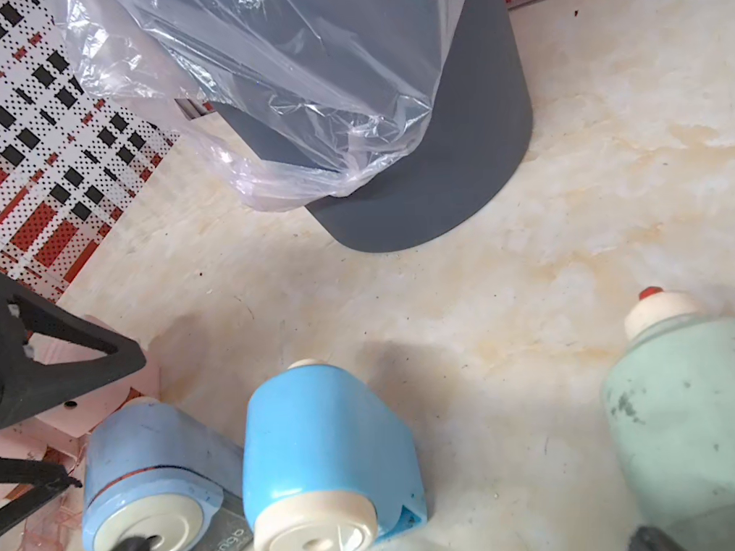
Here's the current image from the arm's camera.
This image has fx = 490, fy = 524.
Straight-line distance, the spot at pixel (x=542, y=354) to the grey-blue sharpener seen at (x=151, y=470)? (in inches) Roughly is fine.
about 8 in
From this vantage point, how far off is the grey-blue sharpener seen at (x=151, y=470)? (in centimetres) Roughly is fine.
about 24 cm
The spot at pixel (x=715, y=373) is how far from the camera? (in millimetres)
about 125 mm
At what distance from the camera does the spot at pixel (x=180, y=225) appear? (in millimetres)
about 601 mm
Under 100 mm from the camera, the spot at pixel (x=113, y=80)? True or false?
false
